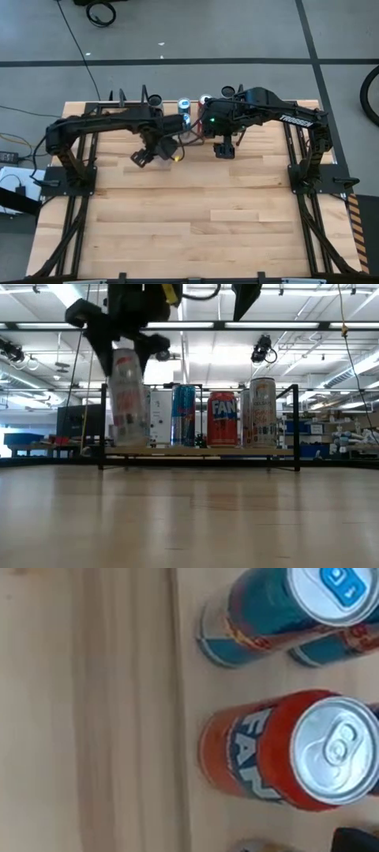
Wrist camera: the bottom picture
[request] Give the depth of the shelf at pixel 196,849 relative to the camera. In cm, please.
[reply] about 36.3 cm
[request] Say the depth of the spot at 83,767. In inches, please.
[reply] about 15.0 in
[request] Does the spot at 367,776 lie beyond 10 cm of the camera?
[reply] yes
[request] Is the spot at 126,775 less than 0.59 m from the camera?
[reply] yes
